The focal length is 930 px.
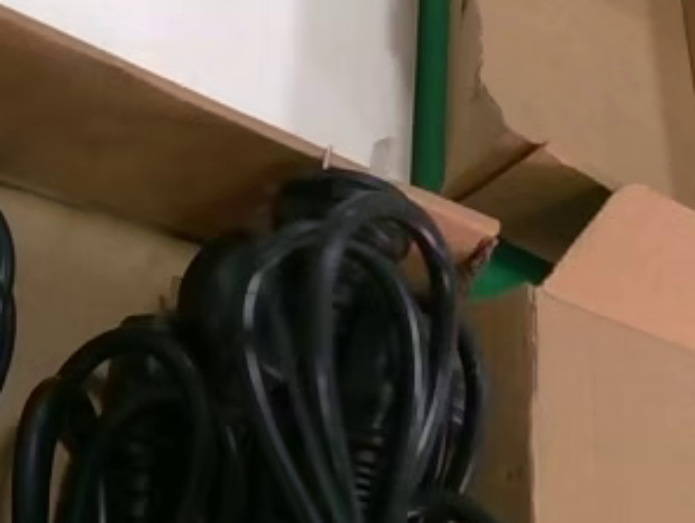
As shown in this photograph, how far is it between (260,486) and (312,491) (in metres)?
0.027

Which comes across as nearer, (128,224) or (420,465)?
(420,465)

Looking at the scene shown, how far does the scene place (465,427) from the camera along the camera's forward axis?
259 mm

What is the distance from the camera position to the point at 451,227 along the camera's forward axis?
0.927 feet

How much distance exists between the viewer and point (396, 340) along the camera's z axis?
21.9 cm

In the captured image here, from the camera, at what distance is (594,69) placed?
1.493ft

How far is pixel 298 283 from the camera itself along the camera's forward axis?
21.1 centimetres

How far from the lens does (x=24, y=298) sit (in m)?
0.250

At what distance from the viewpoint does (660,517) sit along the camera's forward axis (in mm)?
288

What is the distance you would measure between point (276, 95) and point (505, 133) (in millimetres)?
84

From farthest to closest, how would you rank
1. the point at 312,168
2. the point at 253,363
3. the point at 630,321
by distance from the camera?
the point at 630,321
the point at 312,168
the point at 253,363

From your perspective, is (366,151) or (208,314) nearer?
(208,314)

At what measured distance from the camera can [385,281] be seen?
0.219 metres

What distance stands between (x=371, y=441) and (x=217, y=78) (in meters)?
0.161

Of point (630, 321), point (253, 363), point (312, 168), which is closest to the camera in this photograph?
point (253, 363)

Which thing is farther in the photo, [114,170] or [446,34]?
[446,34]

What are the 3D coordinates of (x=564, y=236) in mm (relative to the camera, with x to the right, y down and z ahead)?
(84, -10, 354)

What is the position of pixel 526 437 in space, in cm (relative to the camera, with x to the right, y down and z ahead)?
(5.3, 5.2, 27.4)

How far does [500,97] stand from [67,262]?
21.6cm

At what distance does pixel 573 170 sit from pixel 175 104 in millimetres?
147

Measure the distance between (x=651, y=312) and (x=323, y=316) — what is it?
159mm

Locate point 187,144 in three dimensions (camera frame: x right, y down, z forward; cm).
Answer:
(-4.3, -3.1, 24.8)

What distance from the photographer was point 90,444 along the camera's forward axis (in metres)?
0.230
